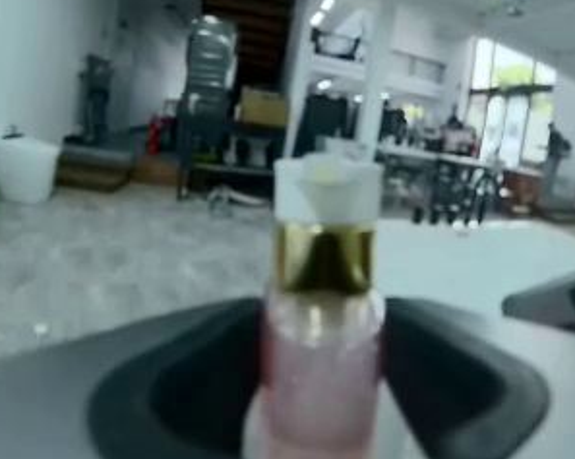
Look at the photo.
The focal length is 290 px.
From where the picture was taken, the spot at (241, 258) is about 1.9 m away.
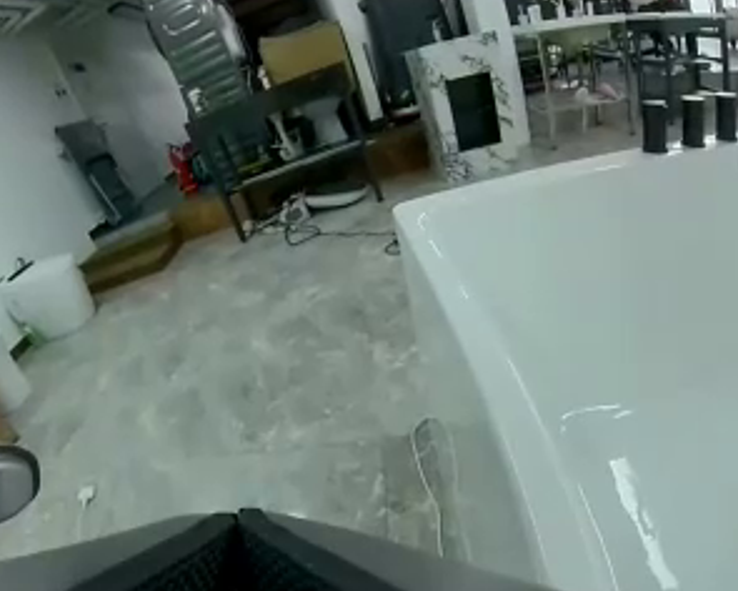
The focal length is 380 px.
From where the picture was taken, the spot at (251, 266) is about 2.0 m away.
